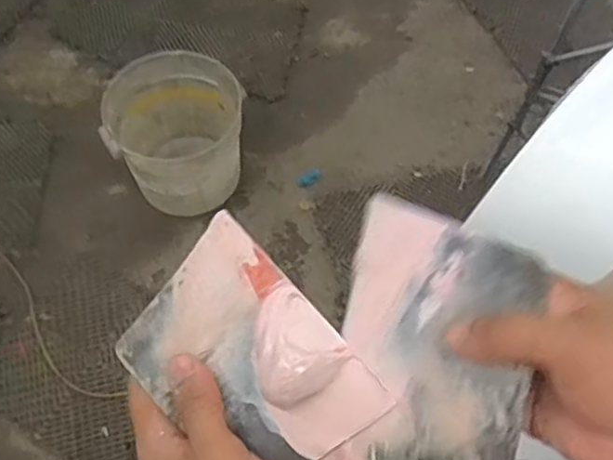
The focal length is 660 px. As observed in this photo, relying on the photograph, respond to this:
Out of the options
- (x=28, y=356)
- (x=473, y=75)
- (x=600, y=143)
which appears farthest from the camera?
(x=473, y=75)

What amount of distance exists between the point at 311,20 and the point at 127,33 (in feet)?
1.797

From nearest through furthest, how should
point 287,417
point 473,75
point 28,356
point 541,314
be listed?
1. point 541,314
2. point 287,417
3. point 28,356
4. point 473,75

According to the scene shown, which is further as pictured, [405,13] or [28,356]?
[405,13]

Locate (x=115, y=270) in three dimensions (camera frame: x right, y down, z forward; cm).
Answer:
(-47.4, 10.2, 165.2)

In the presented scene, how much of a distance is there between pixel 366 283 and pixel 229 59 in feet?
5.436

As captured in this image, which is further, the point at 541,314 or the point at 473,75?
the point at 473,75

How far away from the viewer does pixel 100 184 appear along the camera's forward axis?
1732mm

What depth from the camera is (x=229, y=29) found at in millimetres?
1963

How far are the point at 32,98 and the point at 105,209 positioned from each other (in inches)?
16.75

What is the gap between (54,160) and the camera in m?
1.774

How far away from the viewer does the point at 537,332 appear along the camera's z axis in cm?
30.3

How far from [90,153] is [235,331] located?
152.1 centimetres

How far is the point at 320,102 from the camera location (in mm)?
1880

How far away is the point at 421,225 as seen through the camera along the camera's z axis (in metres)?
0.347

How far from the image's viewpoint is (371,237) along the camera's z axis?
0.360 m

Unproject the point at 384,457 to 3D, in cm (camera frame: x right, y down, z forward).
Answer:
(3.9, 11.5, 33.4)

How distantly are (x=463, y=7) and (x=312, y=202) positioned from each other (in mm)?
833

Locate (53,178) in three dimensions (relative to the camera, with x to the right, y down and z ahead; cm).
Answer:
(-66.4, -13.4, 174.9)

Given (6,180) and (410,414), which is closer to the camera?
(410,414)

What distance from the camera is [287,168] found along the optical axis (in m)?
1.780

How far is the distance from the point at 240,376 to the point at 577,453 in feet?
0.578

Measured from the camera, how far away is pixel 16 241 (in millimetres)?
1663
